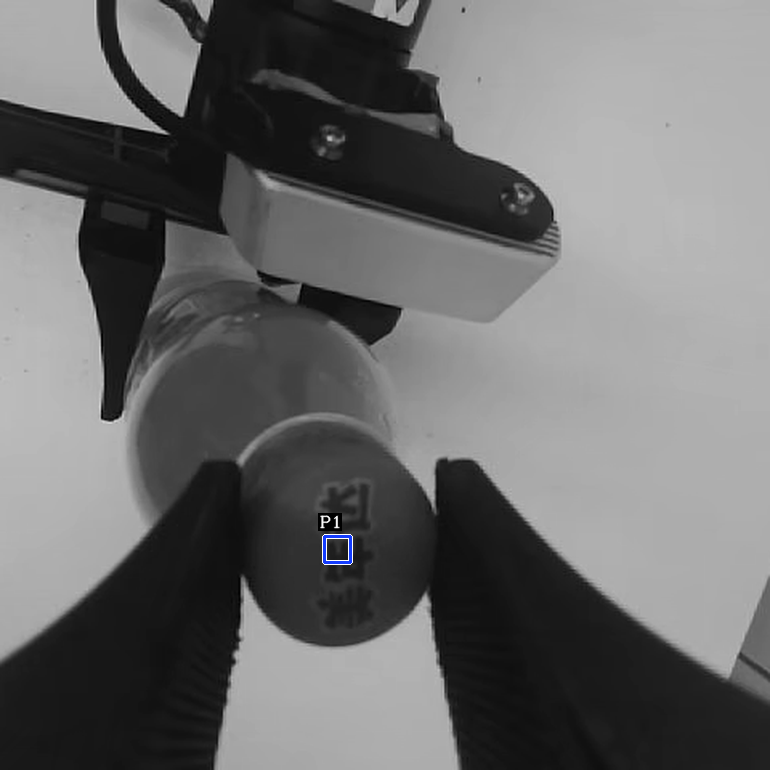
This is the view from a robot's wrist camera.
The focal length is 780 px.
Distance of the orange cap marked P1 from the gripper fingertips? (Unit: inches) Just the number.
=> 0.5
